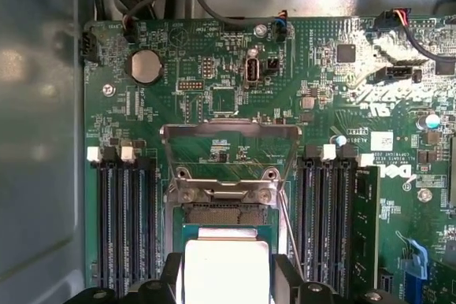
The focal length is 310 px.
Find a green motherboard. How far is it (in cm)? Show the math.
Position in the image: (342, 83)
Edge pixels: (86, 171), (450, 171)
Apparent size = 450 - 86 = 364 px
True size ≈ 22.6 cm
Distance = focal length × true size / apparent size = 310 × 22.6 / 364 = 19.2 cm
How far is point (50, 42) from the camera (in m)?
0.164
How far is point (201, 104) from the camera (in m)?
0.194
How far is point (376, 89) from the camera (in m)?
0.187
